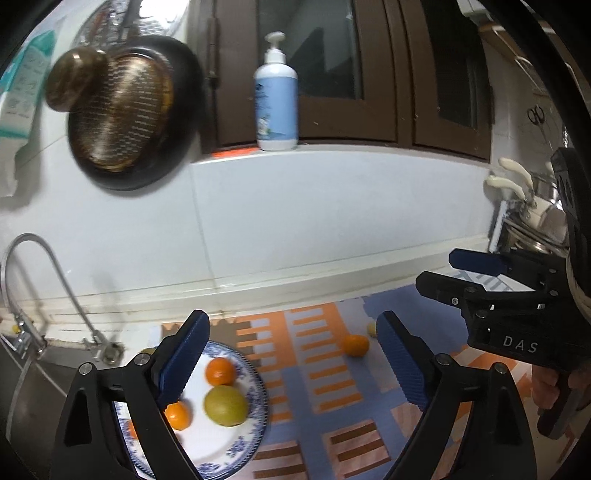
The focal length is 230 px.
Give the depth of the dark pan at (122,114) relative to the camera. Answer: Somewhere near 17.6 cm.
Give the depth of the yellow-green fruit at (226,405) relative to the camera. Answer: Somewhere near 18.4 cm.
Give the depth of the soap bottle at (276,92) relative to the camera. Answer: Somewhere near 25.3 cm.
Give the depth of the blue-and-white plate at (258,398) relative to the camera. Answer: Somewhere near 22.1 cm.
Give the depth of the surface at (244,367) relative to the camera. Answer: Somewhere near 26.1 cm.
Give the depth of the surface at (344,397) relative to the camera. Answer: Somewhere near 22.6 cm.
